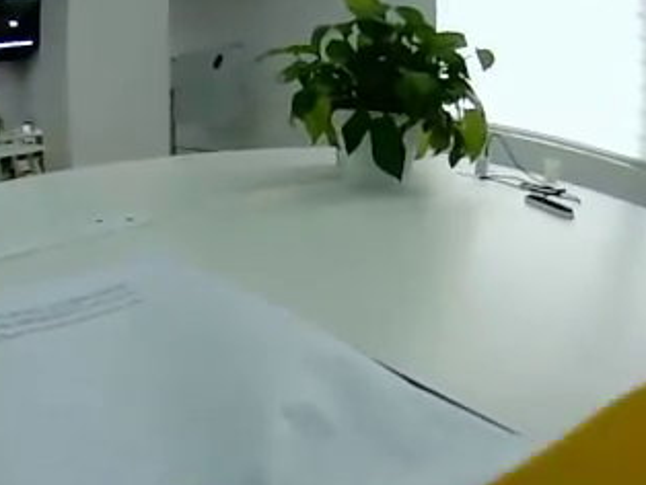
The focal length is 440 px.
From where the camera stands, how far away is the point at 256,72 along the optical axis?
9.818 ft

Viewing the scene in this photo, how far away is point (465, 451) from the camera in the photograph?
13.9 centimetres

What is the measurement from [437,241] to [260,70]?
287.1cm

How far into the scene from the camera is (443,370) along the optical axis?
0.693 feet

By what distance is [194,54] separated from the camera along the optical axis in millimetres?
3186

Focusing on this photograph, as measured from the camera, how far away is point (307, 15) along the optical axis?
107.70 inches

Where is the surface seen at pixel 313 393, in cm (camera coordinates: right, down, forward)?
(-0.3, 5.9, 16.3)

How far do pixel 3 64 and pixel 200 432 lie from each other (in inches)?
276.27

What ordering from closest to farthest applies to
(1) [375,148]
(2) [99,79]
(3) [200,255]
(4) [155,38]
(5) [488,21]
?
1. (3) [200,255]
2. (1) [375,148]
3. (5) [488,21]
4. (2) [99,79]
5. (4) [155,38]

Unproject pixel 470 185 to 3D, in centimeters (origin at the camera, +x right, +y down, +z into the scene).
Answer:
(32.7, -13.1, 91.7)

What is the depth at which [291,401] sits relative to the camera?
15.6cm

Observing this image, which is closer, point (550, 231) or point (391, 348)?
point (391, 348)

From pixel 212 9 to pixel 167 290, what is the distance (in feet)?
12.270

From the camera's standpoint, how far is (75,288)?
0.241 meters

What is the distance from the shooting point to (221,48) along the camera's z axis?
3.033 meters

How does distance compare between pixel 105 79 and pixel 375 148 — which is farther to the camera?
pixel 105 79

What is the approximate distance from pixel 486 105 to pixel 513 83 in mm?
208

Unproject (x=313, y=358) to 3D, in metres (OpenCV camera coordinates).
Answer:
(-0.003, 0.051, 0.187)

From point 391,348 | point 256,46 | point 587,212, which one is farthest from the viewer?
point 256,46

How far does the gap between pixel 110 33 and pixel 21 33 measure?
4.236 meters

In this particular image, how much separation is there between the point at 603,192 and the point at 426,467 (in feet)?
7.209

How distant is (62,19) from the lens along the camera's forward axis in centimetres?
208.3

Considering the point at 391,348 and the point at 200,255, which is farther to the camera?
the point at 200,255
